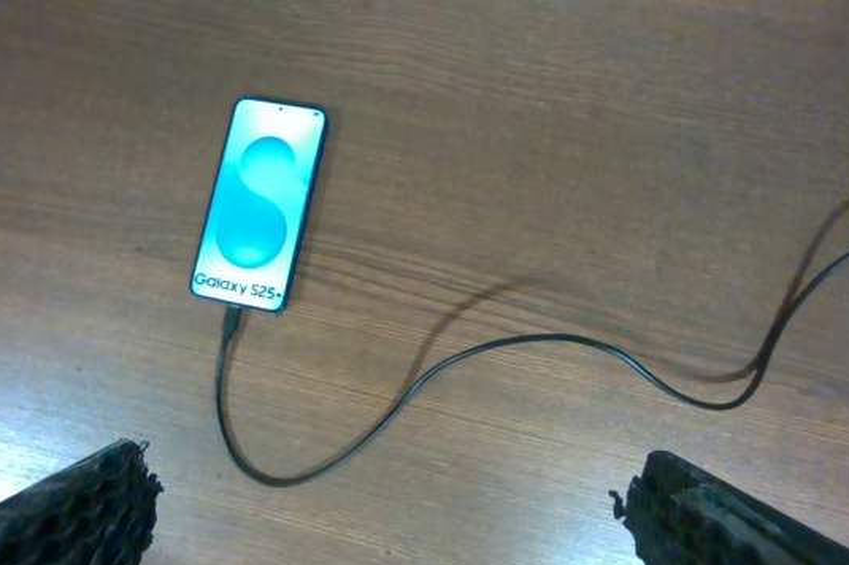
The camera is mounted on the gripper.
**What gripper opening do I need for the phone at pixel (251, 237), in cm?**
7.6 centimetres

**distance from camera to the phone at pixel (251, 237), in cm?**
38.4 centimetres

